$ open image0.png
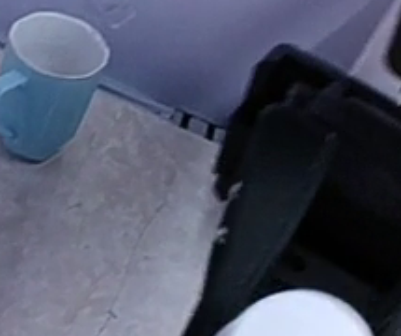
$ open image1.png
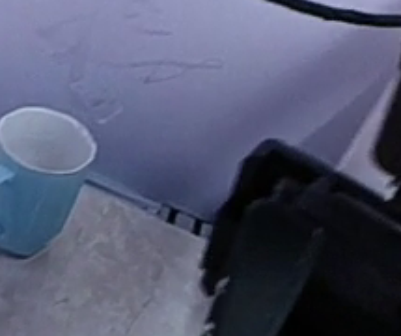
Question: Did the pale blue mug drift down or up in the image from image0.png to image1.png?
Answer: down

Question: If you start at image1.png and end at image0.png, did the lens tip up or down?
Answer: down

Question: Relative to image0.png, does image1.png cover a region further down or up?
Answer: up

